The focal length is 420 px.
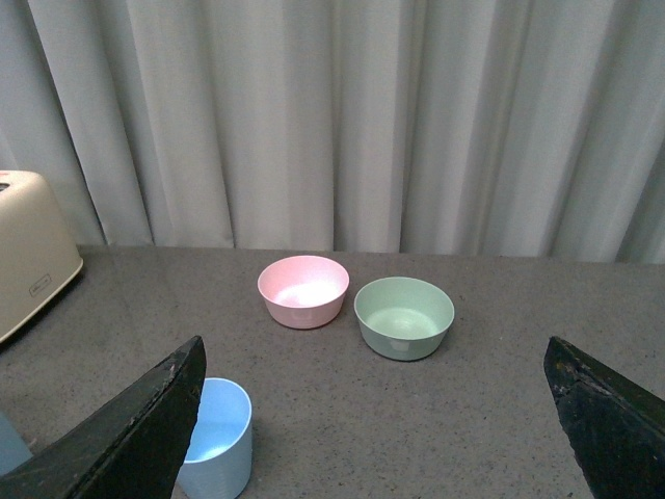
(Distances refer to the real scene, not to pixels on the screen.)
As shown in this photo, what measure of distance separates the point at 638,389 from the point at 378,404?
370 mm

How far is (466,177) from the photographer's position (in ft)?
2.085

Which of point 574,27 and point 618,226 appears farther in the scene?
point 618,226

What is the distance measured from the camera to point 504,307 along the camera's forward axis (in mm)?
565

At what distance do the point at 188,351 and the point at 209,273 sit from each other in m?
0.575

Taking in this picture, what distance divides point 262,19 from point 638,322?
0.625 m

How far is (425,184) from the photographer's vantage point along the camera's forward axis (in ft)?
2.187

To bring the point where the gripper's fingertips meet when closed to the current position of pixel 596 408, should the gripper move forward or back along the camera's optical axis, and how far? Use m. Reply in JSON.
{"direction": "back", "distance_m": 0.019}

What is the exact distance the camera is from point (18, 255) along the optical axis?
51.3cm

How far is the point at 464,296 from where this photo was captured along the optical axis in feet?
1.929

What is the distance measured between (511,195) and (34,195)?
0.694 metres

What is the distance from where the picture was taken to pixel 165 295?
1.952 feet

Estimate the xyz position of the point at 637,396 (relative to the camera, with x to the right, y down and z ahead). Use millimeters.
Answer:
(57, 27, 76)

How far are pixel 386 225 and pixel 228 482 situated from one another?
0.454 m

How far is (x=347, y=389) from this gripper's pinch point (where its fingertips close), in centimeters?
36.5

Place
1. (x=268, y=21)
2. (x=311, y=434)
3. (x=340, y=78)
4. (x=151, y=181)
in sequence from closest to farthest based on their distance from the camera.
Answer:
(x=311, y=434)
(x=268, y=21)
(x=340, y=78)
(x=151, y=181)

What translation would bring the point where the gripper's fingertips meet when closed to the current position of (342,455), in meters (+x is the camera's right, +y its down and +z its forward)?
(0.001, 0.162, 0.277)

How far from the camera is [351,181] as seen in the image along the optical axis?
2.168ft

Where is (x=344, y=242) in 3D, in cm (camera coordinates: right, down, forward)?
(2.0, -2.0, 71.9)

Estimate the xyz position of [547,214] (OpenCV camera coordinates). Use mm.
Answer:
(340, -63, 655)

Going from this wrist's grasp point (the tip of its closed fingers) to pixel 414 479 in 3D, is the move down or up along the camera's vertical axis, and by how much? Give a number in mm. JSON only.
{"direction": "down", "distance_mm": 173}

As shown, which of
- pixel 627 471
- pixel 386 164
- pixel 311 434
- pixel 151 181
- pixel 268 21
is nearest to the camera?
pixel 627 471

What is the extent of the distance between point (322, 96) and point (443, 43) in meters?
0.178

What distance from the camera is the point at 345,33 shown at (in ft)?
1.812

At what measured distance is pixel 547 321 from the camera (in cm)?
53.8

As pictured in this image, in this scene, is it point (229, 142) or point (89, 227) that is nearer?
point (229, 142)

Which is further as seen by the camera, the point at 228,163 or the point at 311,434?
the point at 228,163
